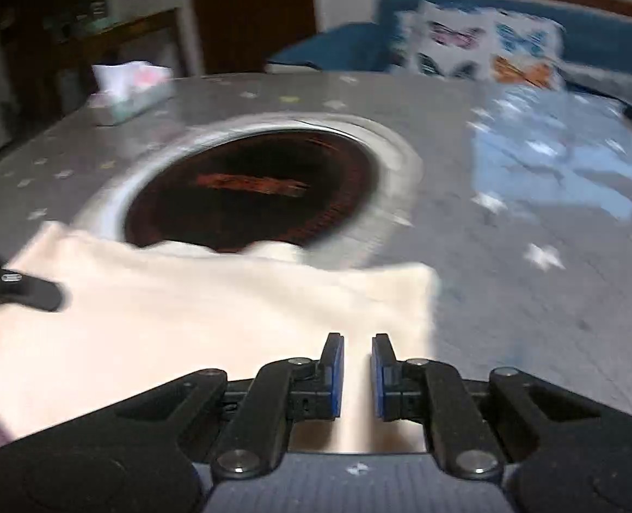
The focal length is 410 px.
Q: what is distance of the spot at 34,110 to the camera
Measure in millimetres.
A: 3297
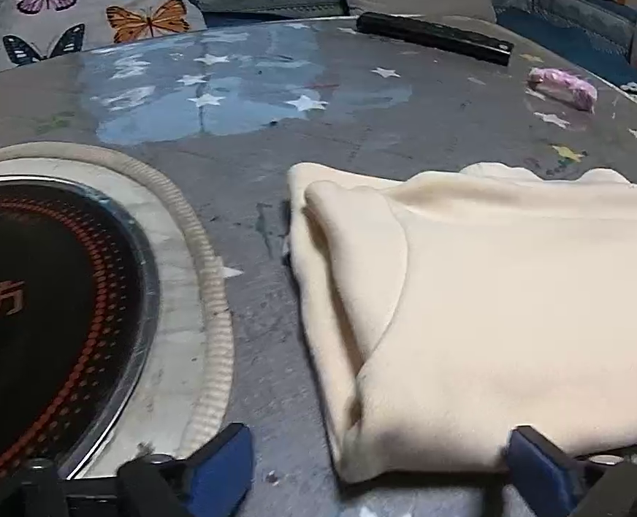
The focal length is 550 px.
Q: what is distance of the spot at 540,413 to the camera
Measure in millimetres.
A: 159
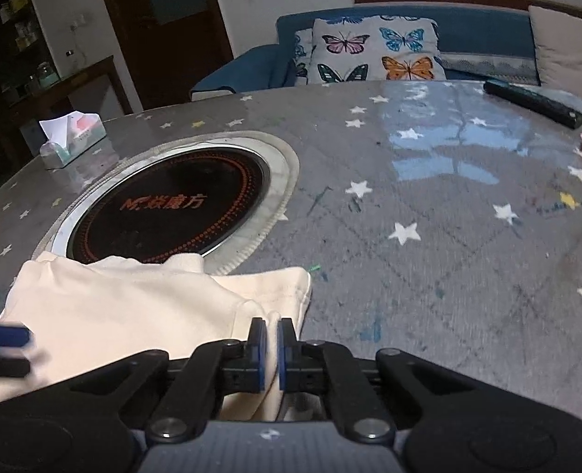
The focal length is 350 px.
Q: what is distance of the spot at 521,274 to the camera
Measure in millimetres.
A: 188
